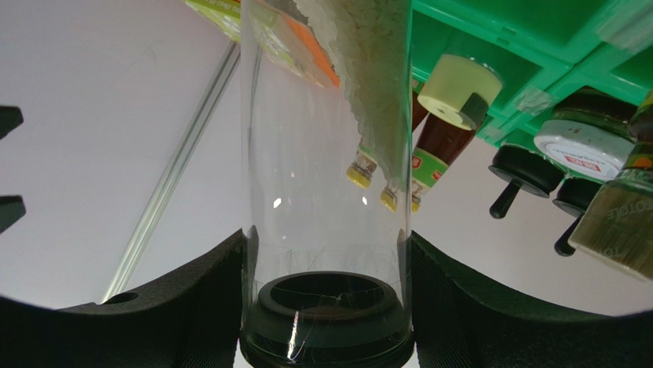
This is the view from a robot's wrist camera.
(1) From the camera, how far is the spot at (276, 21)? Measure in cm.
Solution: 10.2 cm
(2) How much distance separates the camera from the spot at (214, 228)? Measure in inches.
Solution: 31.4 in
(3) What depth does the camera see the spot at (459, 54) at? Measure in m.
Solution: 0.210 m
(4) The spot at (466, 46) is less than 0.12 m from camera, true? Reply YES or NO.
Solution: NO
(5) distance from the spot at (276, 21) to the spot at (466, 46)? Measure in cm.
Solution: 15.3 cm
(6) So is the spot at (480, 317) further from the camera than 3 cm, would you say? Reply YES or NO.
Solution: YES
